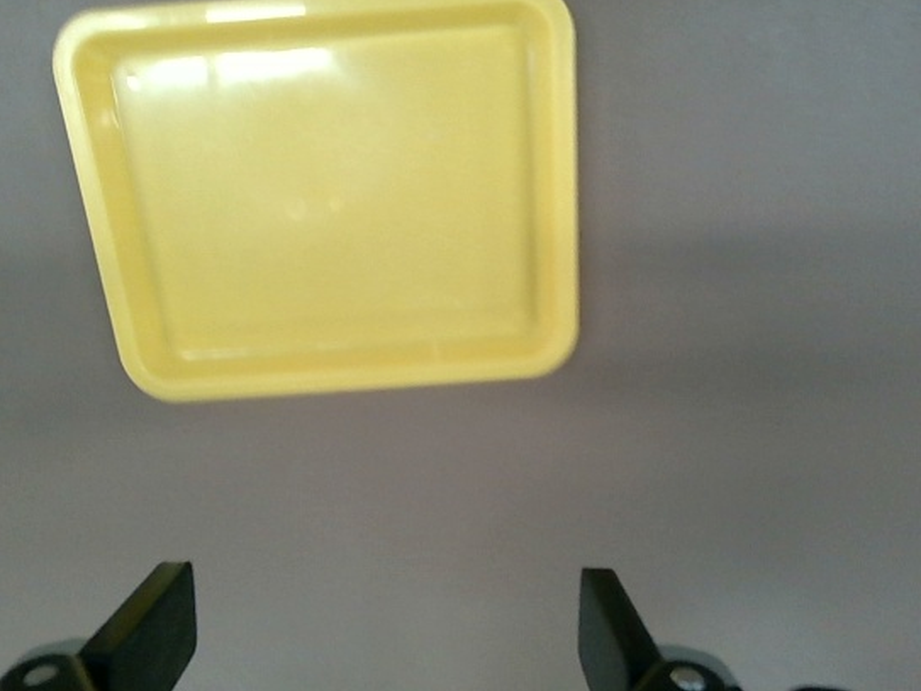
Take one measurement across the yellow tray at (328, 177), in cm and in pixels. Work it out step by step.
True size ~ 33.2 cm
Edges: (87, 209), (574, 172)
Size in pixels = sqrt((574 - 87)**2 + (209 - 172)**2) = 488 px
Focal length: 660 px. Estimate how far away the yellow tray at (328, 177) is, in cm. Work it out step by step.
Depth = focal length * true size / size in pixels = 660 * 33.2 / 488 = 44.9 cm
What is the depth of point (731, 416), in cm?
52.0
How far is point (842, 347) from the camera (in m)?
0.502
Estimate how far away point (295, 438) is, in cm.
52.9
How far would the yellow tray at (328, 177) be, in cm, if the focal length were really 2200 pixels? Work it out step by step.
Depth = focal length * true size / size in pixels = 2200 * 33.2 / 488 = 149.7 cm
